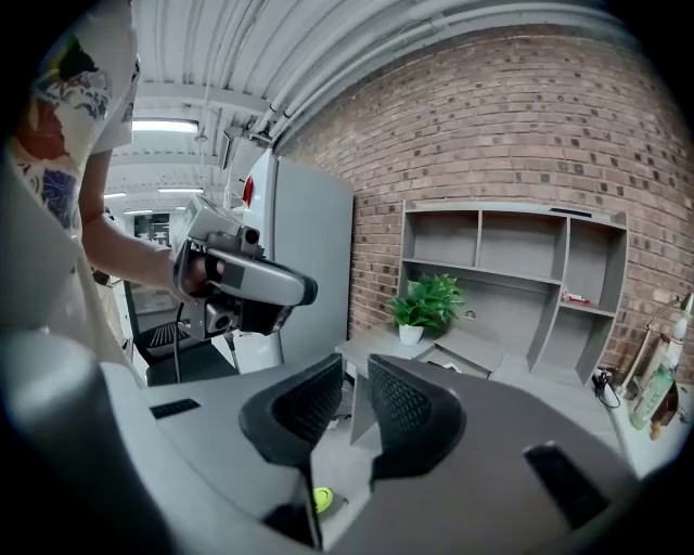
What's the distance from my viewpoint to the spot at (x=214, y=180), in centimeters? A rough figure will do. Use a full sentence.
Relative to the camera, the spot at (x=214, y=180) sits at a depth of 319 cm.
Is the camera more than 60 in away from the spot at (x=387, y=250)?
no
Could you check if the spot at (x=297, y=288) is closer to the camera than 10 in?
yes
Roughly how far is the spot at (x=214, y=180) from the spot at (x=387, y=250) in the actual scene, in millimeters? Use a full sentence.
Taking depth into account, the spot at (x=214, y=180) and the spot at (x=387, y=250) are 4996 mm apart.
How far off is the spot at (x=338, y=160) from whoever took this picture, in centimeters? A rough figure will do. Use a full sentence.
Measured from the camera, the spot at (x=338, y=160) is 113 cm away.
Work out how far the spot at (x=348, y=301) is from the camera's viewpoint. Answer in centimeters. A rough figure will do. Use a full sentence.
The distance between the lens and the spot at (x=348, y=301) is 123 cm.
